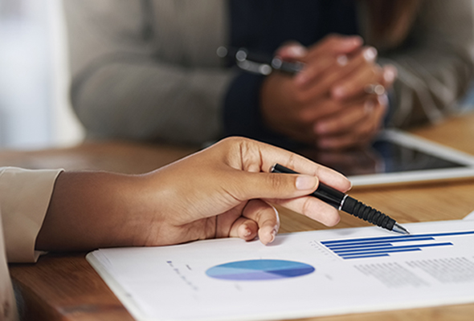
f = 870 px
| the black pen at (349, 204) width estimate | 1.2 centimeters |
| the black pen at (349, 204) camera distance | 70.5 centimeters |
